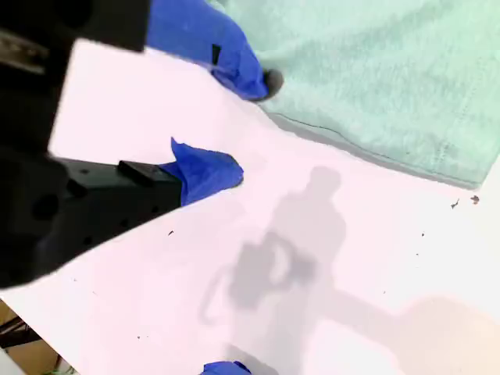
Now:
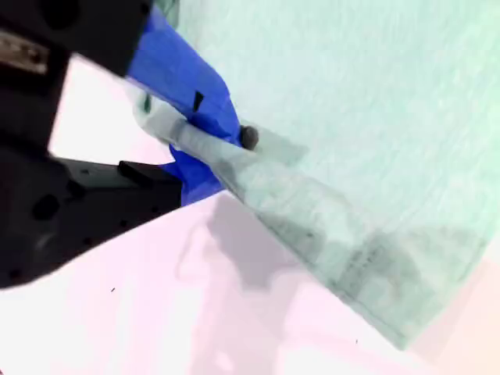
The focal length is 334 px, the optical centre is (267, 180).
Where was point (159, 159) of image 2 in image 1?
[216, 130]
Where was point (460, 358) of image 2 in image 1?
out of view
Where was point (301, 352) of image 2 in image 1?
[360, 283]
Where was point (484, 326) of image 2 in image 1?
out of view
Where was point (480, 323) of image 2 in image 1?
out of view
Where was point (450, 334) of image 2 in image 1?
out of view
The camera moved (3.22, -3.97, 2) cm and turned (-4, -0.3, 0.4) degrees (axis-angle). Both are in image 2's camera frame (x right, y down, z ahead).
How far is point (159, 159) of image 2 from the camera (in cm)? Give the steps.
Same point in image 1: (216, 130)
Lens distortion: small
Corrected for the turn = (216, 130) rotated by (4, 0.3, -0.4) degrees = (217, 106)
Parallax in x = 217 - 159 = 58 px
Pixels from centre = 217 - 267 = -50 px
Depth = (focal length * move right - pixels from centre * move ahead) / parallax = (334 * 3.22 - (-50) * 2) / 58 = (1075.48 - (-100)) / 58 = 1175.48 / 58 = 20.3 cm
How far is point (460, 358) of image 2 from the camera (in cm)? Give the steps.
Same point in image 1: out of view, so can't triangulate
Depth by eye: about 11.7 cm
